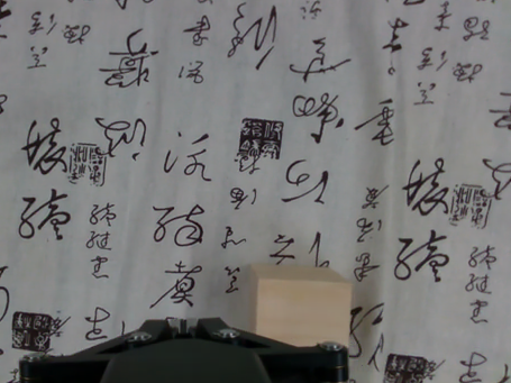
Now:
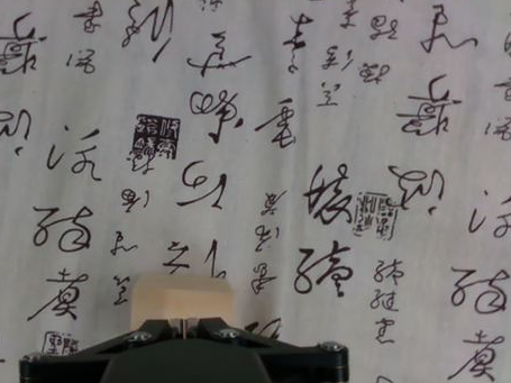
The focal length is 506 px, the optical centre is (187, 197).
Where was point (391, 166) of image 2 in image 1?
[485, 160]
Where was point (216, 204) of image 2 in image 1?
[318, 200]
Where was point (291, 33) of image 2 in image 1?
[388, 37]
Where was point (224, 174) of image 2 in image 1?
[325, 171]
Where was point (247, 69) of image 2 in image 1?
[346, 72]
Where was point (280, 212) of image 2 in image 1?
[382, 206]
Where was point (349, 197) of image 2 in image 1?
[446, 189]
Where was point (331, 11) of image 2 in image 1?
[426, 15]
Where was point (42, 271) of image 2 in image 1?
[161, 263]
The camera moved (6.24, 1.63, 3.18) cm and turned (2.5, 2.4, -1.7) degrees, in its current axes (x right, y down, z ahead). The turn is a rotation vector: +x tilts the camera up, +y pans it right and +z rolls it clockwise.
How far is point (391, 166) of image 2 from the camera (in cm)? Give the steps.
Match in image 1: (485, 160)
Lens distortion: small
Corrected for the turn = (485, 160) rotated by (-2.5, -2.4, 1.7) degrees = (457, 191)
Disparity in x = 457 - 391 = 66 px
Pixels from centre = 457 - 187 = 270 px
Depth = (focal length * move right - pixels from centre * move ahead) / disparity = (506 * 6.24 - 270 * 3.18) / 66 = (3157.44 - 858.6) / 66 = 2298.84 / 66 = 34.8 cm
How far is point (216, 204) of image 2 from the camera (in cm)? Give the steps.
Match in image 1: (318, 200)
Lens distortion: small
Corrected for the turn = (318, 200) rotated by (-2.5, -2.4, 1.7) degrees = (295, 226)
Disparity in x = 295 - 216 = 79 px
Pixels from centre = 295 - 187 = 108 px
Depth = (focal length * move right - pixels from centre * move ahead) / disparity = (506 * 6.24 - 108 * 3.18) / 79 = (3157.44 - 343.44) / 79 = 2814 / 79 = 35.6 cm
